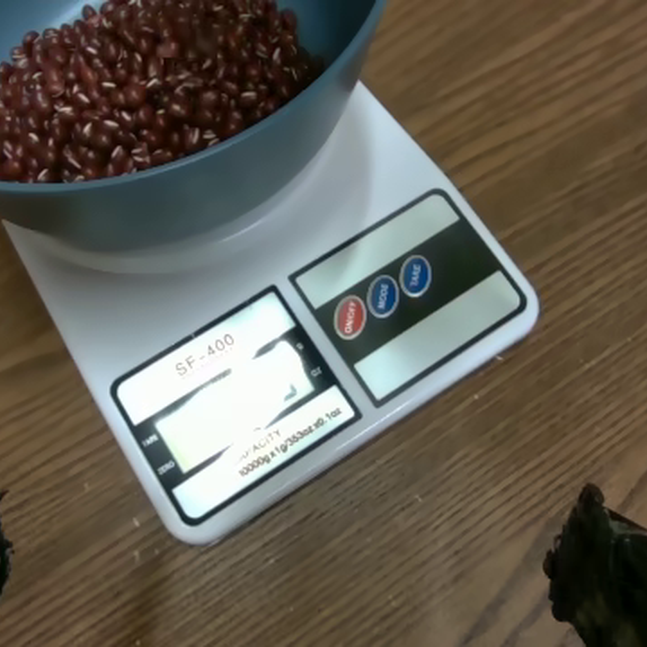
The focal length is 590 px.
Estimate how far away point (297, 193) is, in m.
0.221
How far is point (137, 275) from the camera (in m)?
0.213
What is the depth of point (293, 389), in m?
0.200
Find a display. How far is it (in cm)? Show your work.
Position in the image: (236, 401)
Edges: (147, 458), (315, 348)
Size in pixels = √((315 - 147)² + (458 - 348)²) = 201 px
Real size ≈ 6.8 cm
Depth = focal length · real size / size in pixels = 590 · 6.8 / 201 = 20.0 cm
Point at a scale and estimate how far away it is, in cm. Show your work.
Position in the image: (266, 335)
Edges: (92, 394), (451, 187)
Size in pixels = √((451 - 92)² + (394 - 187)²) = 414 px
Real size ≈ 15.2 cm
Depth = focal length · real size / size in pixels = 590 · 15.2 / 414 = 21.7 cm
